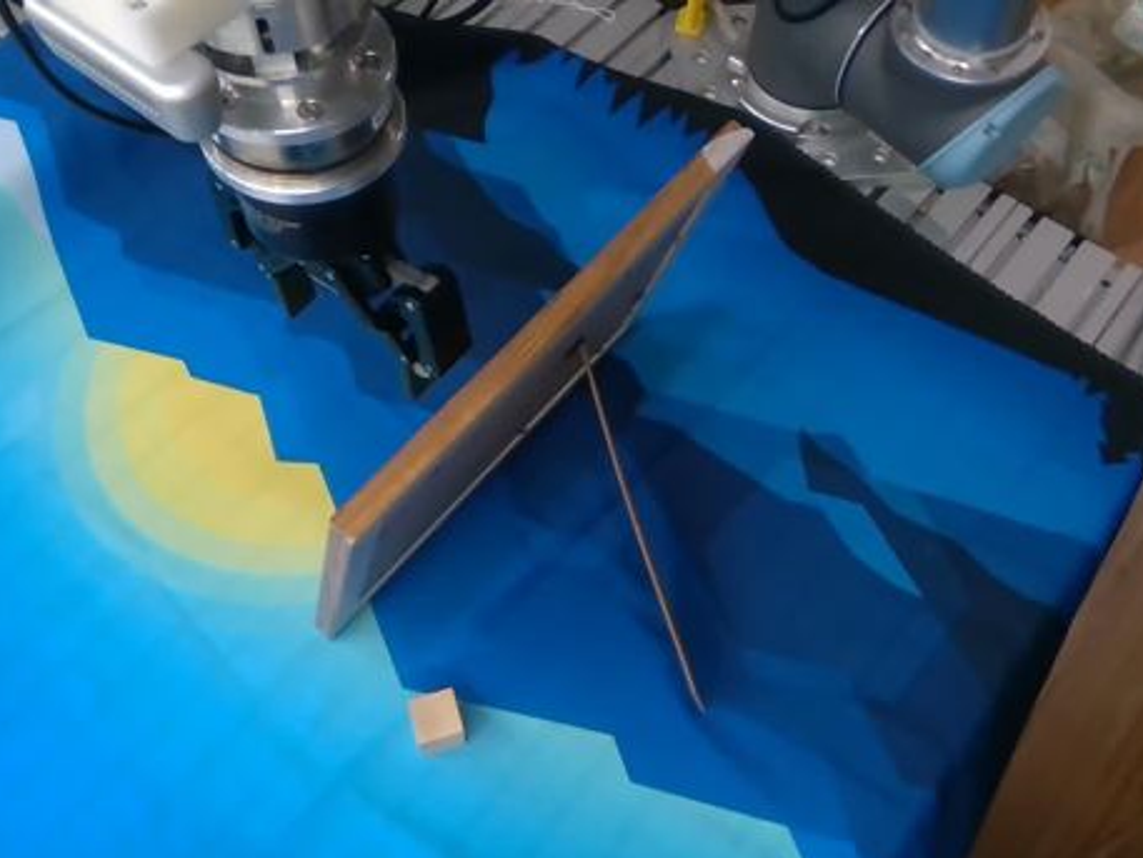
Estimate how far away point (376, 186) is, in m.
0.509
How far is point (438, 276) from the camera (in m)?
0.539
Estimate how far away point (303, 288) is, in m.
0.646
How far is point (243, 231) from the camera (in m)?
0.605
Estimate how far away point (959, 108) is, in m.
0.846
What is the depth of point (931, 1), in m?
0.798
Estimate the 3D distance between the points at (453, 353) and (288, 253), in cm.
9.7
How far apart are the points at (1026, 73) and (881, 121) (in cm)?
11.7
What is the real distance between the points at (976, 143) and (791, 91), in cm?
18.5
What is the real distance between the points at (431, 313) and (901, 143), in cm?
51.7
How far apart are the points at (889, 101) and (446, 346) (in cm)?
48.9
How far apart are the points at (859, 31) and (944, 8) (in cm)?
10.8
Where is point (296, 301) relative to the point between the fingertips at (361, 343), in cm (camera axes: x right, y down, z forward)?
-3.7, -2.4, 0.4
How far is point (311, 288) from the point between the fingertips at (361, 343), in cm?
4.5
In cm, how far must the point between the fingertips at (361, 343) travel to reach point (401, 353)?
6.8
